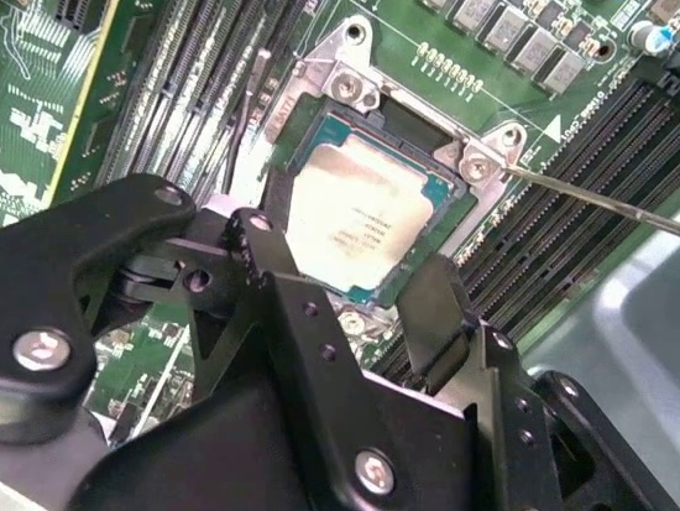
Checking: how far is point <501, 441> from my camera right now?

About 3.2 in

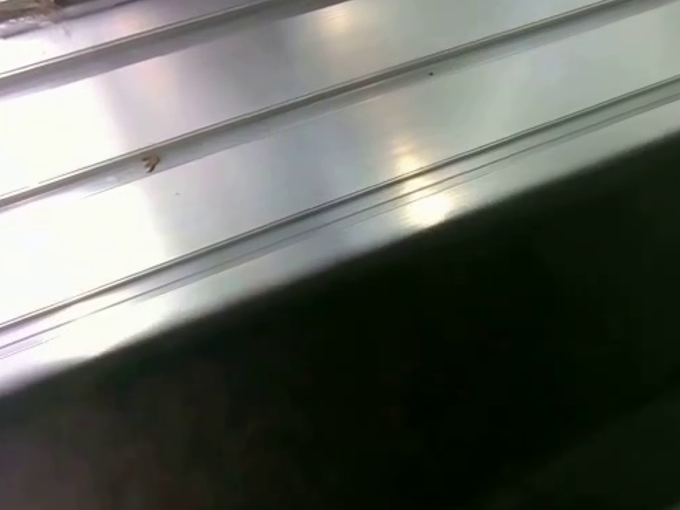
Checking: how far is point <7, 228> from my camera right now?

About 7.2 in

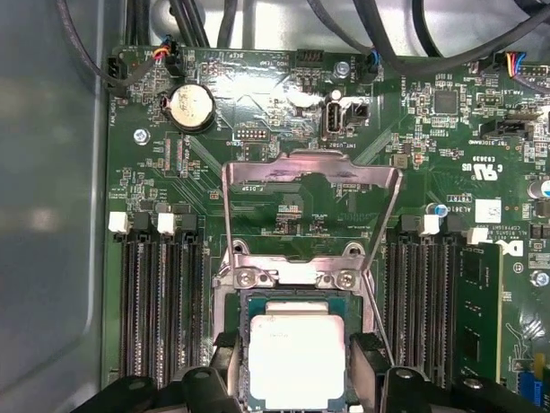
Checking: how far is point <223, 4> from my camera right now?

About 7.4 in

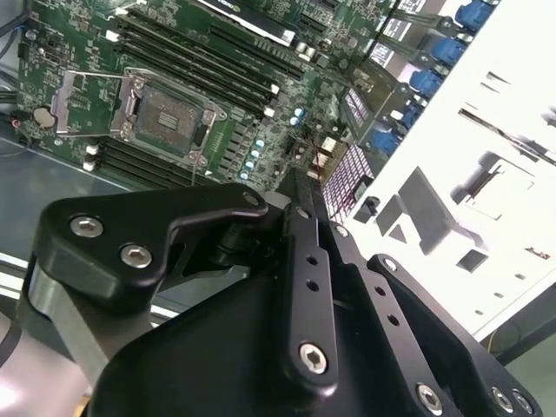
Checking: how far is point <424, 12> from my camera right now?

About 11.3 in

